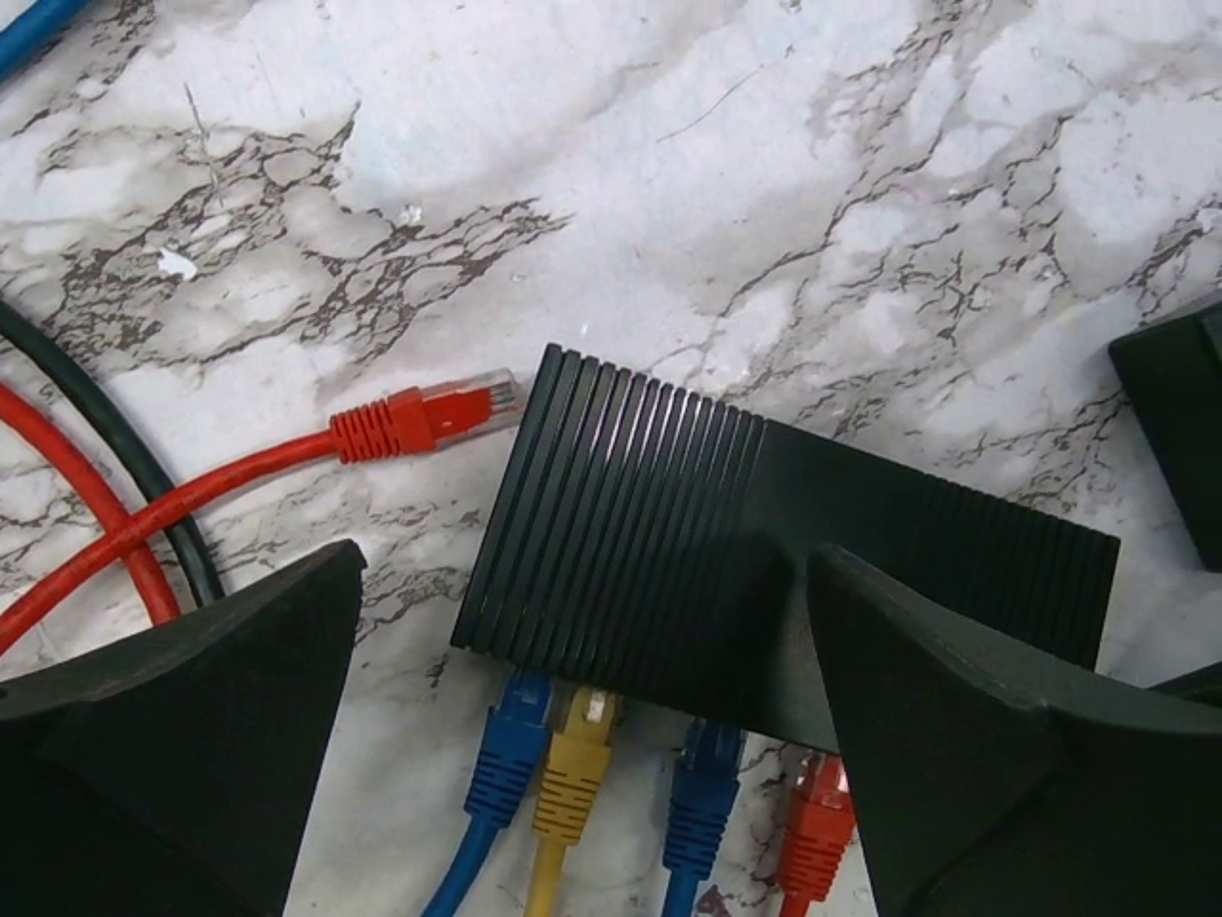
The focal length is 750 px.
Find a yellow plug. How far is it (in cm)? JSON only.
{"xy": [579, 753], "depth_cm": 15.9}
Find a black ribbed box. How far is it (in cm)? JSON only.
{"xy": [659, 514], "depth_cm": 15.6}
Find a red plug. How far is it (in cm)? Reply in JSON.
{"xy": [821, 826], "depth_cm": 17.2}
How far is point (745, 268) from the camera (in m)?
0.194
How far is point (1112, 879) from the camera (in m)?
0.062
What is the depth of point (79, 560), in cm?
15.8
